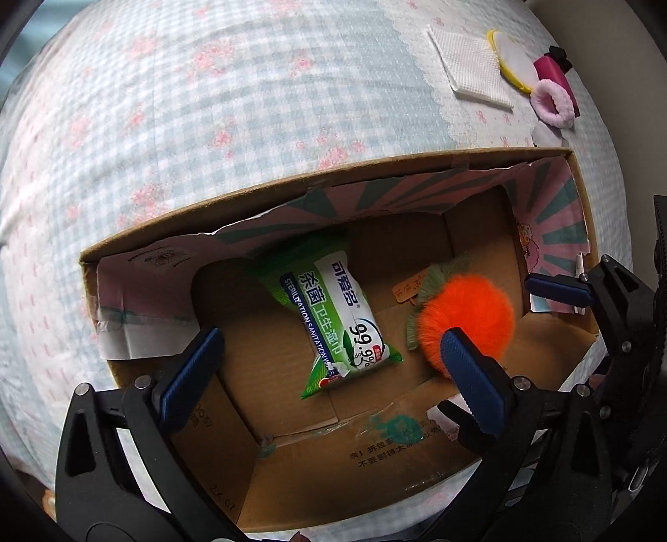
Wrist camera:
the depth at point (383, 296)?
18.8cm.
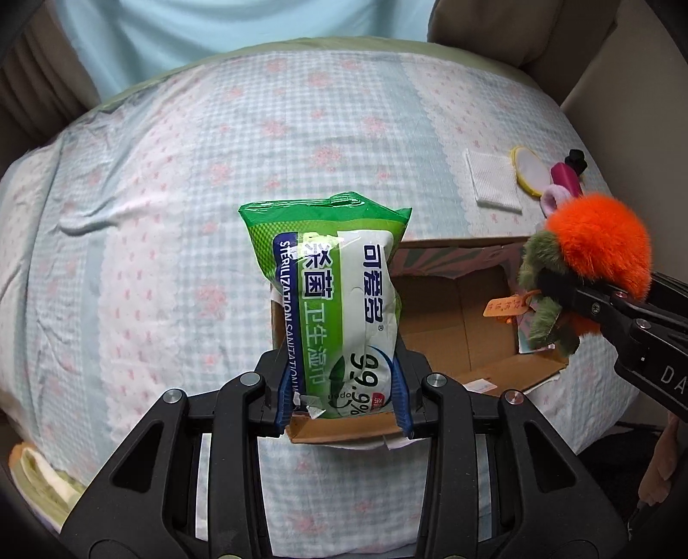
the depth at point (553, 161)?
42.1cm.
